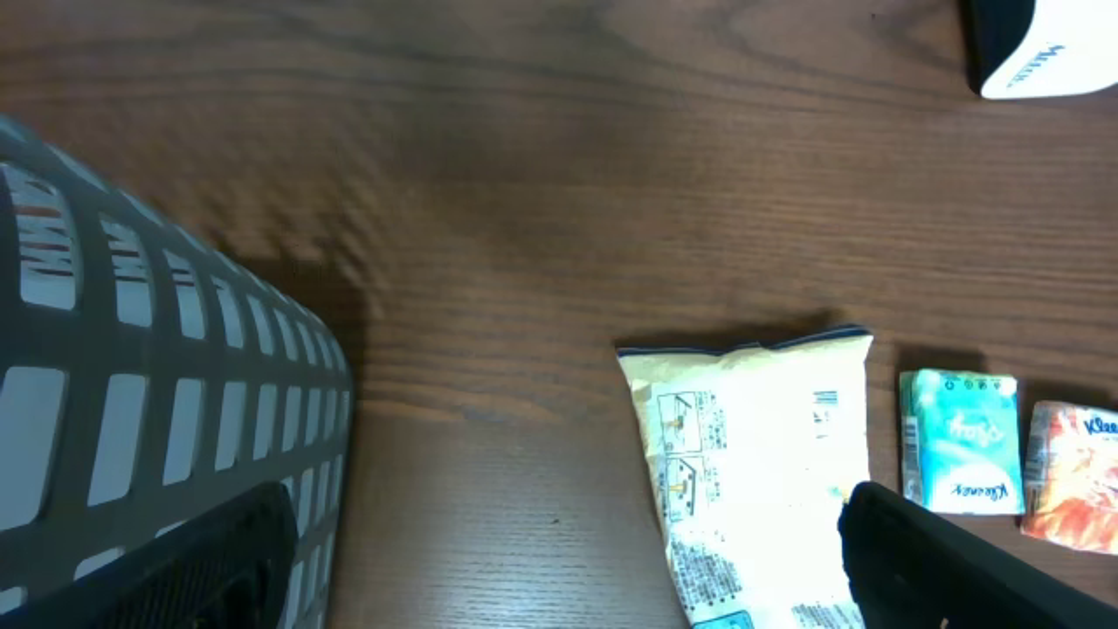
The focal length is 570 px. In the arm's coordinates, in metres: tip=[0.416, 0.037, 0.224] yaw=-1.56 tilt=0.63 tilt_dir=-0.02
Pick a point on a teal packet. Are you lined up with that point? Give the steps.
Teal packet: at (961, 463)
Spot straight below the gripper: (553, 444)
Gap right in the picture ≈ 0.211 m
Gap up in the picture ≈ -0.008 m
Picture right, in the arm's axes = (cos(yaw), sin(yaw)) = (cos(-1.56), sin(-1.56)) = (0.011, -1.000)
Picture up, in the arm's axes = (-sin(yaw), cos(yaw)) = (1.000, 0.011)
Move = gap right · picture right + gap up · picture up = 0.211 · (0.011, -1.000) + (-0.008) · (1.000, 0.011) = (-0.006, -0.211) m
Goal = tip + move = (0.416, 0.037) + (-0.006, -0.211) = (0.410, -0.174) m
Length of the move = √((-0.006)² + (-0.211)²) = 0.211 m
Lined up (within 0.02 m)? 0.211 ≥ 0.02, so no
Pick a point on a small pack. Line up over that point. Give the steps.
Small pack: at (1073, 434)
Spot straight below the gripper: (553, 444)
Gap right in the picture ≈ 0.272 m
Gap up in the picture ≈ 0.007 m
Picture right, in the arm's axes = (cos(yaw), sin(yaw)) = (cos(-1.56), sin(-1.56)) = (0.011, -1.000)
Picture up, in the arm's axes = (-sin(yaw), cos(yaw)) = (1.000, 0.011)
Move = gap right · picture right + gap up · picture up = 0.272 · (0.011, -1.000) + 0.007 · (1.000, 0.011) = (0.010, -0.272) m
Goal = tip + move = (0.416, 0.037) + (0.010, -0.272) = (0.426, -0.235) m
Length of the move = √(0.010² + (-0.272)²) = 0.272 m
Lined up to begin with (within 0.02 m)? 0.272 ≥ 0.02, so no
